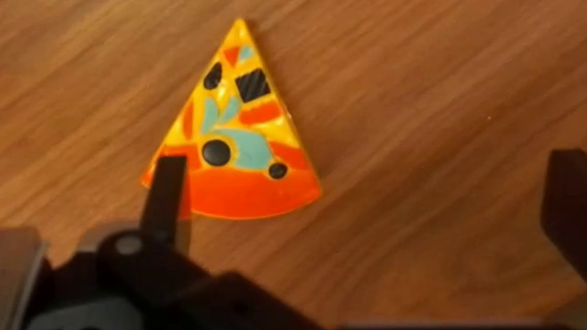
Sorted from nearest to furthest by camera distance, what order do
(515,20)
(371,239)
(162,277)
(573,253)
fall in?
1. (162,277)
2. (573,253)
3. (515,20)
4. (371,239)

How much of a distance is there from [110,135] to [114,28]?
0.134ft

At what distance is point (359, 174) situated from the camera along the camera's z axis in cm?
24.6

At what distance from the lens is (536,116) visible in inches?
9.29

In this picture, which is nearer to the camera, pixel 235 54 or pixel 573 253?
pixel 573 253

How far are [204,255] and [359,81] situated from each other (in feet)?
0.301

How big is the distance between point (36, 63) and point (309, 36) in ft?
0.338

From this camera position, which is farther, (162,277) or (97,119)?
(97,119)

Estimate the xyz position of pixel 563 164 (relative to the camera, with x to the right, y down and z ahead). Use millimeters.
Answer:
(63, 0, 158)

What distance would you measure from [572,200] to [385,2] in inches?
3.99

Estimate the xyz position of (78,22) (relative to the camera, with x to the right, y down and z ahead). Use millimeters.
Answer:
(-79, -52, 234)

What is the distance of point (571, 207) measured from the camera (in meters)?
0.155

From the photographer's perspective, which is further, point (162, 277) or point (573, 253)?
point (573, 253)

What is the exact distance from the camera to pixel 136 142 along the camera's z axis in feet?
0.810

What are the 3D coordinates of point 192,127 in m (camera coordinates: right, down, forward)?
(-0.037, -0.014, 0.234)

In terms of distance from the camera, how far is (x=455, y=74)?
0.233 m

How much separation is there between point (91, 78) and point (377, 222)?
0.396 feet

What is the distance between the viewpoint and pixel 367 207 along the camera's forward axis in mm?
250

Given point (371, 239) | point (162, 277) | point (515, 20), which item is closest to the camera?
point (162, 277)

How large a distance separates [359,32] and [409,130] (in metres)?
0.040

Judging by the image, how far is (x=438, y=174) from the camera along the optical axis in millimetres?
245

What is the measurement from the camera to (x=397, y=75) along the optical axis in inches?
9.21

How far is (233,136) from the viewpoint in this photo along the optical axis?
0.755ft
